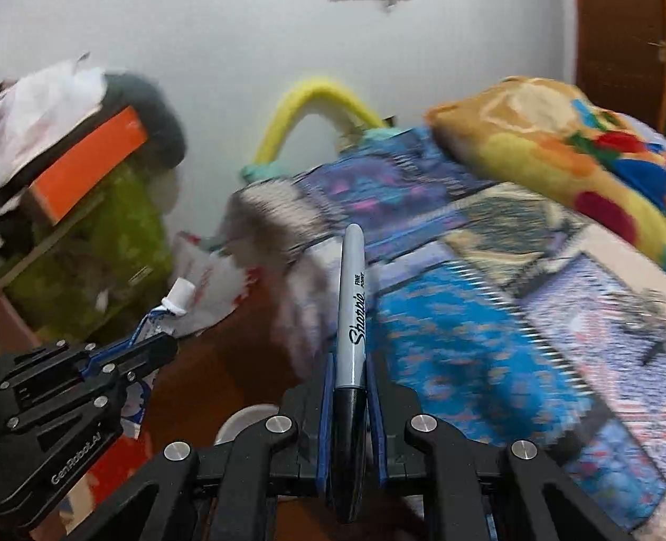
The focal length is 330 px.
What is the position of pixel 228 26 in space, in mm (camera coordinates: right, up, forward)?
(-352, 810, 814)

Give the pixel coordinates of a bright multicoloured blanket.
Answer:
[618,154]

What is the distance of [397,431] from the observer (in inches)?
2.89

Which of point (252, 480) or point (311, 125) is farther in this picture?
point (311, 125)

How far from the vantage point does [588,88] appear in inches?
68.15

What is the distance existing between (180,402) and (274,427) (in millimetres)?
920

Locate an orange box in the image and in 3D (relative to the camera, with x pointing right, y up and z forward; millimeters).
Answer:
(84, 164), at (-455, 197, 445)

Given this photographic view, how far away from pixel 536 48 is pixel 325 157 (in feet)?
6.136

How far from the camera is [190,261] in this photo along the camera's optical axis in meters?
0.926

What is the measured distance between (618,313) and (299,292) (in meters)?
0.418

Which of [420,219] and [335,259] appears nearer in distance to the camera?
[335,259]

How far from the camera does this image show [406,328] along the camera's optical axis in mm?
345

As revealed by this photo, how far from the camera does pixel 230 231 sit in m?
0.656

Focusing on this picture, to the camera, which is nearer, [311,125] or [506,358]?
[506,358]

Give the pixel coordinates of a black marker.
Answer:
(351,354)

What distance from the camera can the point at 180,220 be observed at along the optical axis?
1.110 m

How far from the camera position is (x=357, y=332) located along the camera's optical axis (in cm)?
11.9

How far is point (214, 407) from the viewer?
79.6 centimetres

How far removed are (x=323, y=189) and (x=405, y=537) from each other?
697 mm

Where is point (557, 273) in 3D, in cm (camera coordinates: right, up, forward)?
(28.8, -0.1, 34.7)
